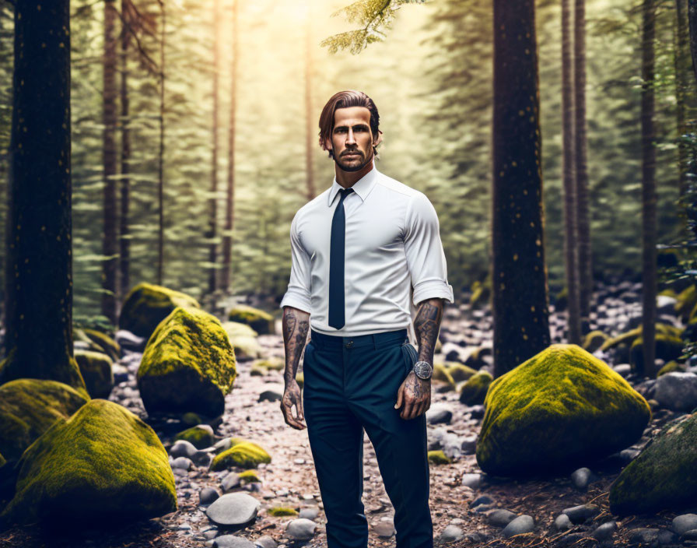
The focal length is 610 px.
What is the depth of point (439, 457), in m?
6.99
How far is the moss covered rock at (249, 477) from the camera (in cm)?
640.2
